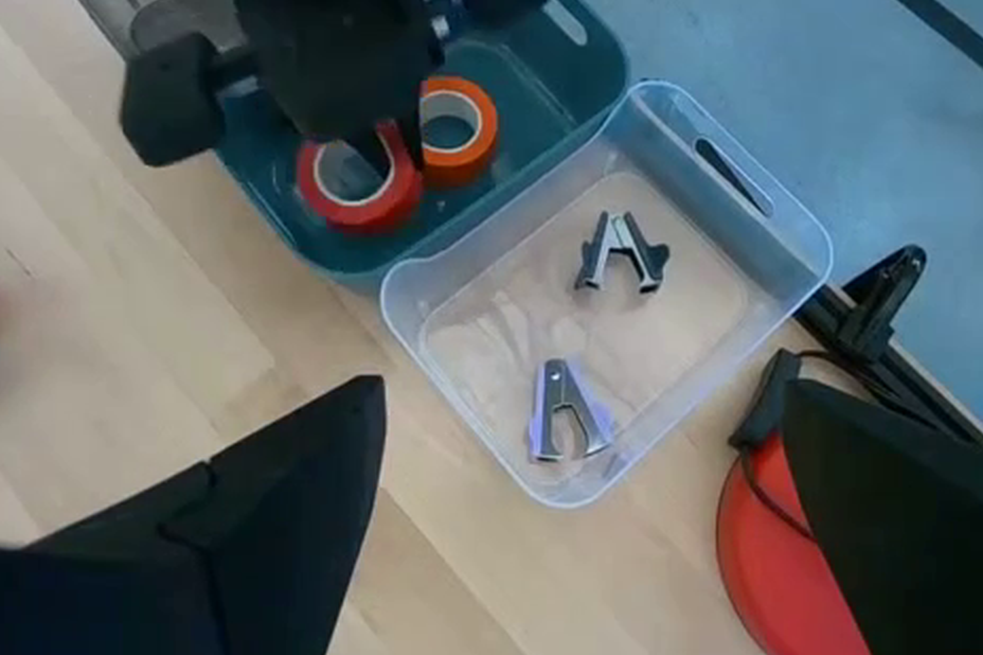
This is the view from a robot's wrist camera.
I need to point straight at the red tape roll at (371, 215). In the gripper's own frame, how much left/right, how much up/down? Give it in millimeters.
You'd move 93 millimeters left and 36 millimeters down.
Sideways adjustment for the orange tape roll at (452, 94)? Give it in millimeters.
Estimate: 55 millimeters left.
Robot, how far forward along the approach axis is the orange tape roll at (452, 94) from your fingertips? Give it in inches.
Estimated 12.9 inches.
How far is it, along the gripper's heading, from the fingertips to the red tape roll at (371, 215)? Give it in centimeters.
Looks like 26.2 centimeters.
